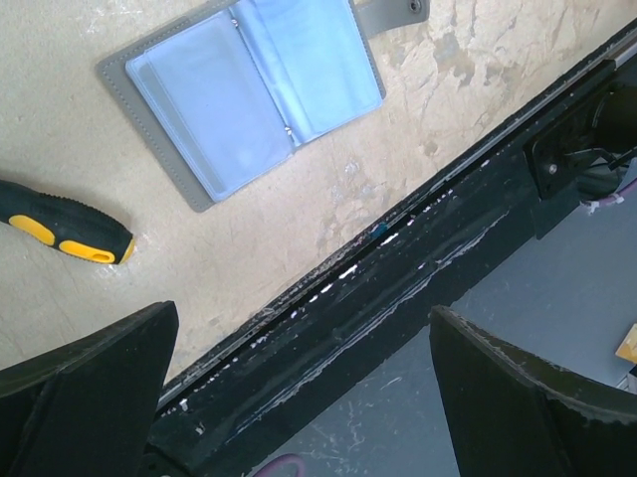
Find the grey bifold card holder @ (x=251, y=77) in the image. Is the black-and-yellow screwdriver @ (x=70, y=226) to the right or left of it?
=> left
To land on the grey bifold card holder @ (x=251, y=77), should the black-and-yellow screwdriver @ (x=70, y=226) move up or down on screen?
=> up
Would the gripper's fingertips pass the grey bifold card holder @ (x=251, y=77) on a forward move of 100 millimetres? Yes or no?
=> no
